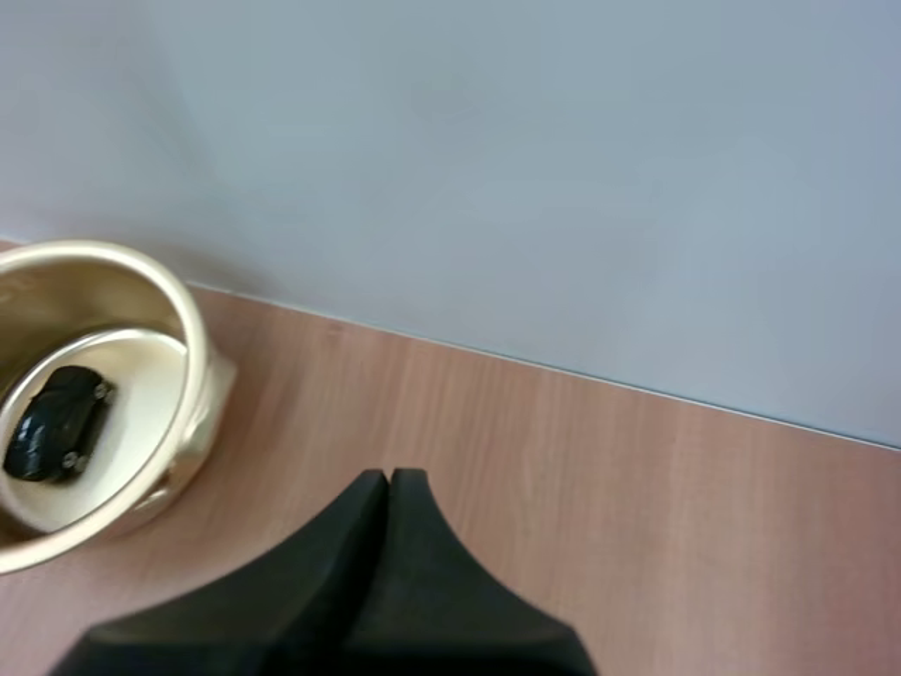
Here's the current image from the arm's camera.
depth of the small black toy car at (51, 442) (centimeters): 29
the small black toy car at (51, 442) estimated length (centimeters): 6
